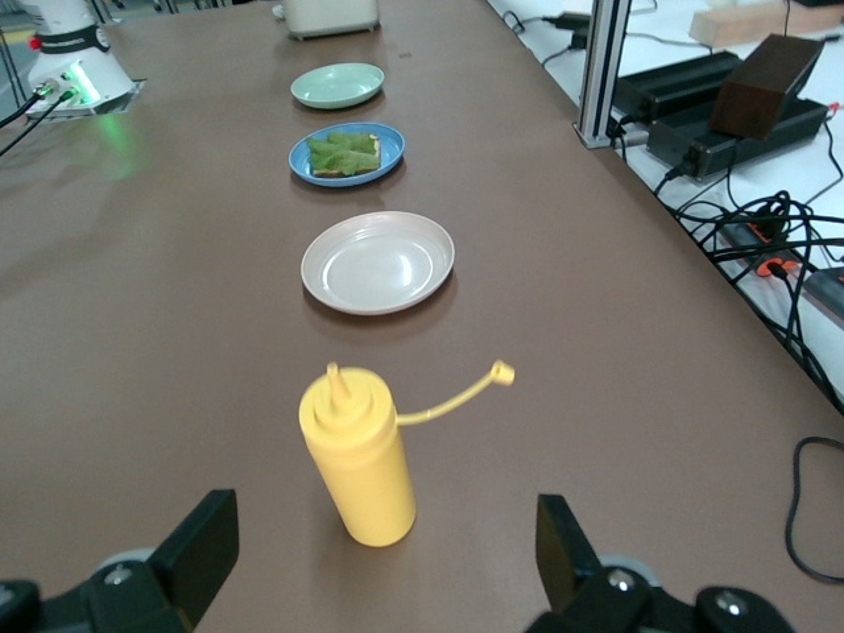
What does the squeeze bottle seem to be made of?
Plastic.
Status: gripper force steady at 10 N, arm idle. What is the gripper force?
10 N.
Along the approach axis only, how far from the fingertips to the yellow bottle at (x=358, y=455), in centimetres?
approximately 14.3cm
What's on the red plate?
No red plate; the blue one holds leaf-topped bread.
how much to nudge the hand left or right for the yellow bottle at (x=358, y=455)
Answer in centimetres.
left: 2.9cm
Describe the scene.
A brown tabletop holds a yellow squeeze bottle and a row of three plates, one of which has bread topped with a green leaf. Black gripper parts show at the bottom edge, and part of a white robot is at the upper left. On the right, a white surface is cluttered with black cables, dark boxes and a metal post.
